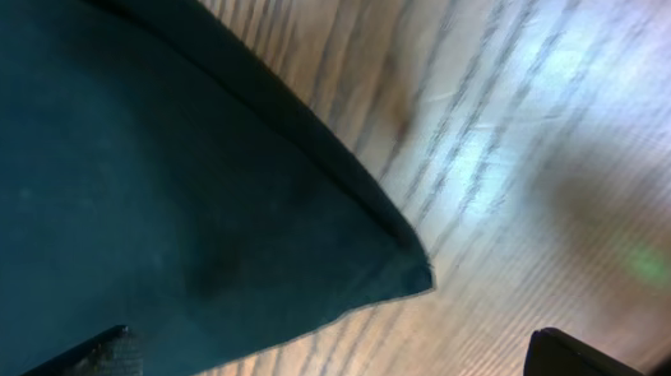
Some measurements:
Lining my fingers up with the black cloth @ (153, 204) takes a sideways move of two inches left.
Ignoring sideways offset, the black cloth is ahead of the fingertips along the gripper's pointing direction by two inches.
